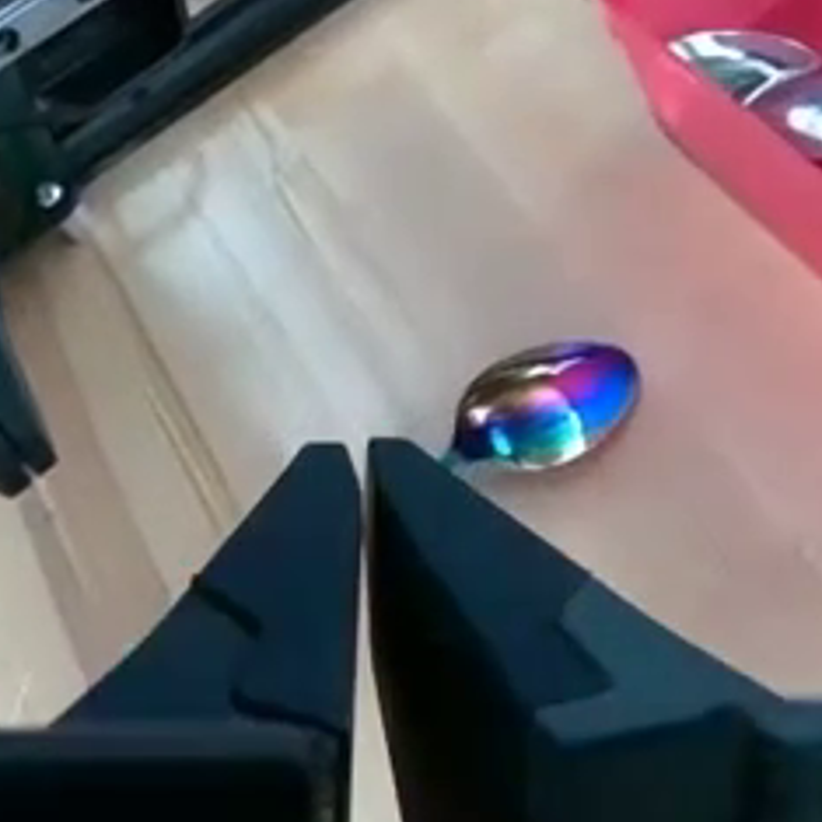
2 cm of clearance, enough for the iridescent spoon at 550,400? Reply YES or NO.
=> NO
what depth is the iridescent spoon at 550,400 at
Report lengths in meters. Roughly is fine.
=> Its depth is about 0.31 m.
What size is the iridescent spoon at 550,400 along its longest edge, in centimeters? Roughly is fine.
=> I'd say 5 cm.
